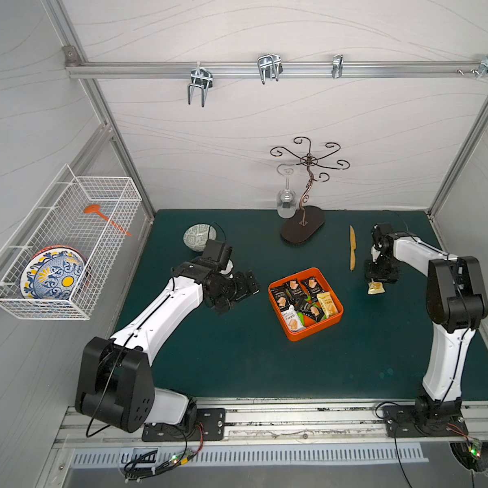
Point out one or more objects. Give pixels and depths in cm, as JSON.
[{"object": "clear wine glass", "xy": [285, 202], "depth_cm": 99.4}, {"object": "metal loop hook", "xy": [271, 64], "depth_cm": 78.4}, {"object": "orange plastic spoon", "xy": [92, 209], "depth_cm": 79.2}, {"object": "white wire basket", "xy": [57, 263], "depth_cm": 63.4}, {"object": "white vented cable duct", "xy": [100, 456], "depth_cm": 71.0}, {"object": "metal double hook", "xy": [201, 77], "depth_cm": 80.0}]
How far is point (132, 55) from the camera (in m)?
0.82
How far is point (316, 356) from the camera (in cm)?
87.5
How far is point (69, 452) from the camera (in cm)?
71.6
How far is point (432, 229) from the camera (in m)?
1.19
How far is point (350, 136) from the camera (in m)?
1.02
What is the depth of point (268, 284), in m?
0.95
